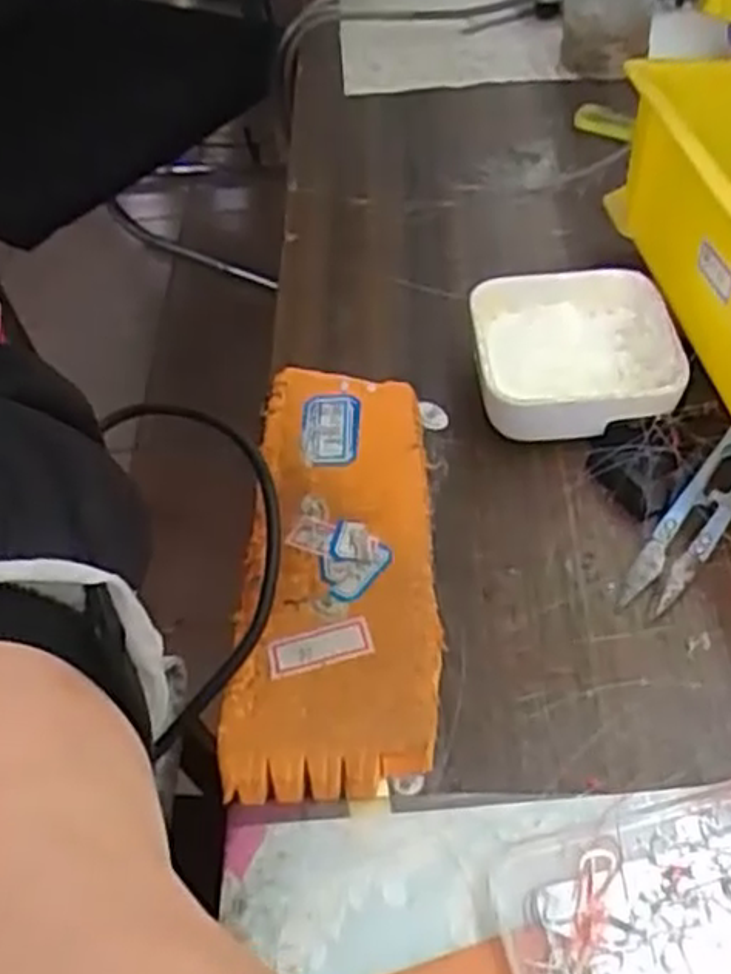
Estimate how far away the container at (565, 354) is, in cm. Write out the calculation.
Endpoints: (476, 360), (689, 362)
Actual size ≈ 9.1 cm
Size in the image = √((689 − 476)² + (362 − 360)²) = 213 px
Focal length ≈ 970 px
Depth = focal length × actual size / size in the image = 970 × 9.1 / 213 = 41.4 cm
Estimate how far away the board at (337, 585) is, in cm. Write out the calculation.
Endpoints: (377, 382), (318, 801)
Actual size ≈ 15.7 cm
Size in the image = √((377 − 318)² + (801 − 382)²) = 423 px
Depth = focal length × actual size / size in the image = 970 × 15.7 / 423 = 36.0 cm
